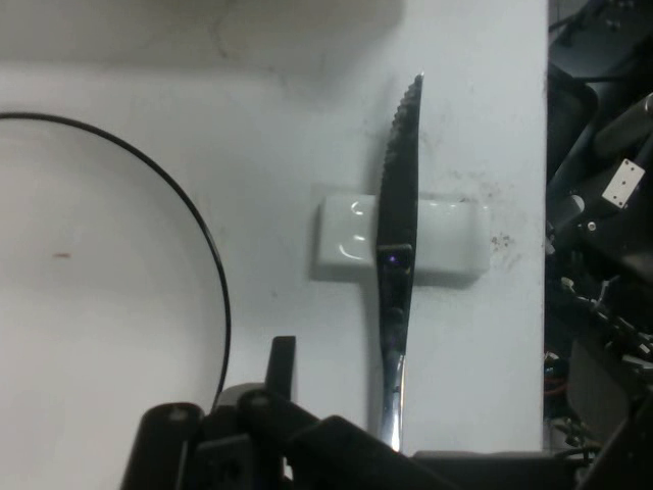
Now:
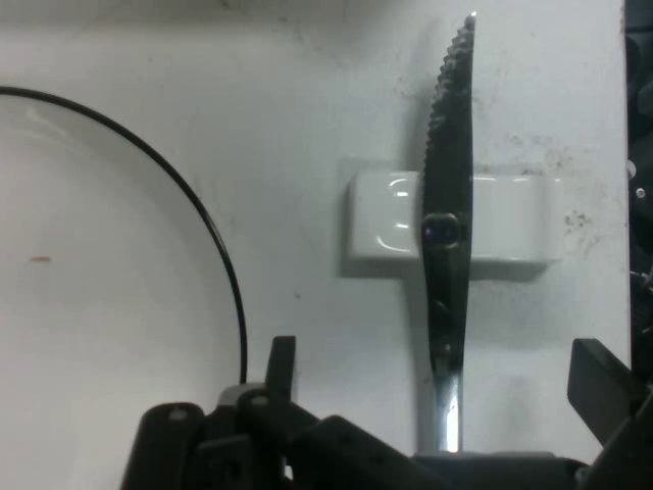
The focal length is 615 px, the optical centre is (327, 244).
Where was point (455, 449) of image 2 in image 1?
[398, 424]
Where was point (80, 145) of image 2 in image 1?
[97, 163]
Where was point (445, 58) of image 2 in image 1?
[398, 108]
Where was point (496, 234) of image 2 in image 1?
[436, 248]
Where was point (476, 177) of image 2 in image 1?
[423, 202]
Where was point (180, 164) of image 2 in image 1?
[180, 182]
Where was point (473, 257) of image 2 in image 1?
[417, 267]
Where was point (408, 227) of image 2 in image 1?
[365, 239]
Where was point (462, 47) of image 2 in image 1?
[412, 100]
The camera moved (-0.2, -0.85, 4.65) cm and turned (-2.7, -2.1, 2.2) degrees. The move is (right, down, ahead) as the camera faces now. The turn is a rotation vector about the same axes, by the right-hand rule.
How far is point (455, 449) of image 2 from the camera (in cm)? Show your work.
Match in image 1: (398, 424)
Lens distortion: small
With the camera's turn undone = (398, 424) rotated by (2.7, 2.1, -2.2) degrees = (426, 391)
Parallax in y = 391 - 449 = -58 px
Pixels from centre = 391 - 244 = 147 px
Depth = (focal length * move down - pixels from centre * move ahead) / parallax = (615 * (-0.85) - 147 * 4.65) / (-58) = (-522.75 - 683.55) / (-58) = -1206.3 / (-58) = 20.8 cm
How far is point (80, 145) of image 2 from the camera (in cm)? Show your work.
Match in image 1: (97, 163)
Lens distortion: small
With the camera's turn undone = (97, 163) rotated by (2.7, 2.1, -2.2) degrees = (117, 143)
Parallax in x = 117 - 80 = 37 px
Pixels from centre = 117 - 327 = -210 px
Depth = (focal length * move right - pixels from centre * move ahead) / parallax = (615 * (-0.2) - (-210) * 4.65) / 37 = (-123 - (-976.5)) / 37 = 853.5 / 37 = 23.1 cm
